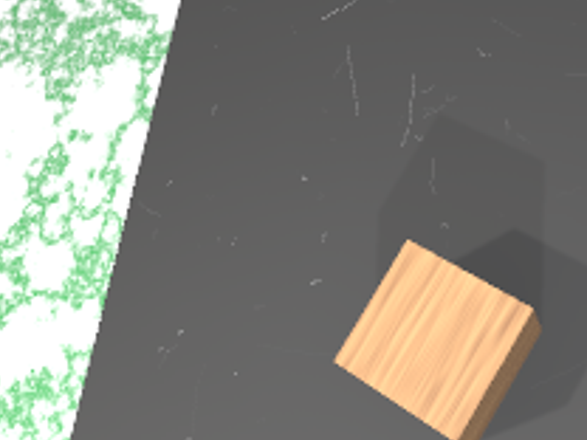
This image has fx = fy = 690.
**Depth estimate for the spot at pixel <252, 198>, please. Use a full sentence.**
From where the picture was taken, the spot at pixel <252, 198> is about 30.9 centimetres away.

**What is the depth separation between the cube seen at <441, 342> and the spot at pixel <328, 362>, the farther of the two? Use a full sentence.**
Measured from the camera, the spot at pixel <328, 362> sits behind the cube seen at <441, 342> by 6.2 centimetres.

**Taking the spot at pixel <492, 167> as the reference, how far behind it is the spot at pixel <23, 63> in depth? Use a full sentence.**
Relative to the camera, the spot at pixel <23, 63> is deeper than the spot at pixel <492, 167> by 107.5 centimetres.

**Range to the spot at pixel <207, 21>? Use a full sentence.**
Relative to the camera, the spot at pixel <207, 21> sits at a depth of 34.9 centimetres.

**How much distance separates the camera from the spot at pixel <328, 283>? Use a full sentence.**
Relative to the camera, the spot at pixel <328, 283> sits at a depth of 28.2 centimetres.

**How far from the cube seen at <441, 342> is the spot at pixel <207, 21>? Use a full sentence.**
As the crow flies, the spot at pixel <207, 21> to the cube seen at <441, 342> is 21.4 centimetres.

**Straight-line distance, the spot at pixel <328, 362> to the spot at pixel <492, 167>? Use a full sentence.**
Taking depth into account, the spot at pixel <328, 362> and the spot at pixel <492, 167> are 10.2 centimetres apart.

